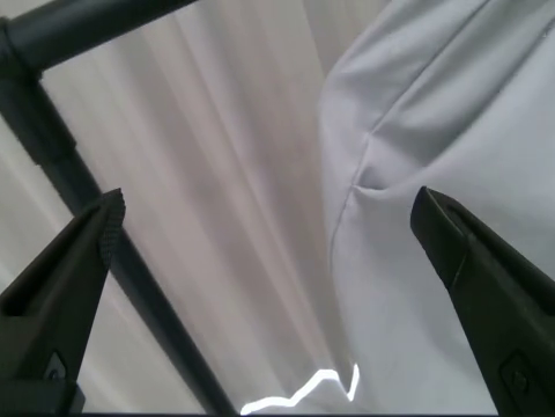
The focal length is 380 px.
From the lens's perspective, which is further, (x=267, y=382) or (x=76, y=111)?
(x=267, y=382)

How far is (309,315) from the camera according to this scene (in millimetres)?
1059

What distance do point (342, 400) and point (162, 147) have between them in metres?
0.896

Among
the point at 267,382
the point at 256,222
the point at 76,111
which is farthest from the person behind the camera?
the point at 267,382

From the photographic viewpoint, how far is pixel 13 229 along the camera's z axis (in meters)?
0.731

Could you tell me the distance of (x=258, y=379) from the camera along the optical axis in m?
1.113

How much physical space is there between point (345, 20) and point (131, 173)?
0.536 m

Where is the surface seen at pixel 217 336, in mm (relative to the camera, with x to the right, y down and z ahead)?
(-162, 348, 1007)

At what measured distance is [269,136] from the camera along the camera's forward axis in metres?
0.824

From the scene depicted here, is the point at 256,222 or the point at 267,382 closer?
the point at 256,222

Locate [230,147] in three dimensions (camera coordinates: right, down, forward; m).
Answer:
(-0.102, -0.131, 0.808)

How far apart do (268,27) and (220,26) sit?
9.5 cm

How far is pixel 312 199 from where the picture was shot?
0.913 metres

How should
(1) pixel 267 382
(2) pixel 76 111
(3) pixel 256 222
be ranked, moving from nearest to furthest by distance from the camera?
(2) pixel 76 111, (3) pixel 256 222, (1) pixel 267 382

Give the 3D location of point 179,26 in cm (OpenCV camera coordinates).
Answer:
(-18.1, -33.9, 68.1)

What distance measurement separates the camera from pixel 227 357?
104.8 cm

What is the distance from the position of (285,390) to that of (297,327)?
24.7cm

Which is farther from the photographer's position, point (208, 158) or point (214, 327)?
point (214, 327)

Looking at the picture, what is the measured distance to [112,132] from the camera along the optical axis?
72.2cm

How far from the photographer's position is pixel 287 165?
2.824ft

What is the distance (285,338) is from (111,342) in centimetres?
47.1

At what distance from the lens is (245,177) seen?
84.5cm

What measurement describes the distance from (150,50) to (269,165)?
34.0 centimetres
